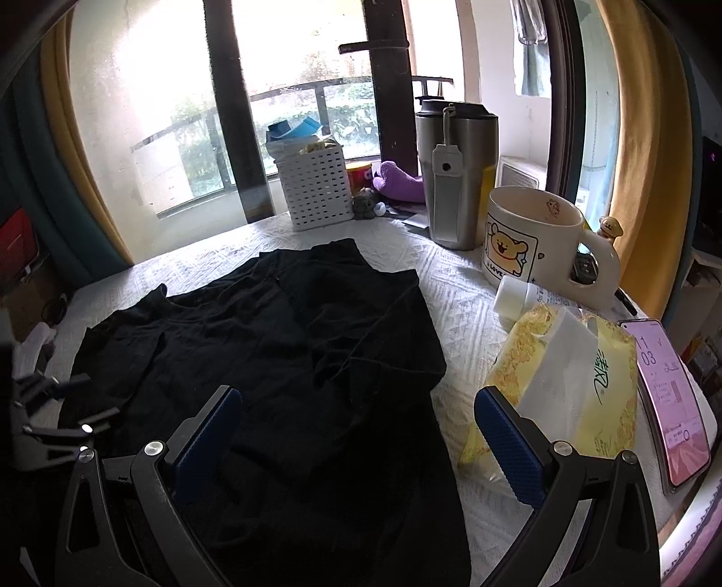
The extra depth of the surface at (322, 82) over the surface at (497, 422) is 33.1 cm.
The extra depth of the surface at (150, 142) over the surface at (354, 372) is 23.0 cm.
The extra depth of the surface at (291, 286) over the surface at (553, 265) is 7.1 cm.
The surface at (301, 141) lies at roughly 32.9 cm from the camera.
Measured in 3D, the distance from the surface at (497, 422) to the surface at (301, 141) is 38.4 cm.
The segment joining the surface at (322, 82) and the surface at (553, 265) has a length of 52.4 cm.
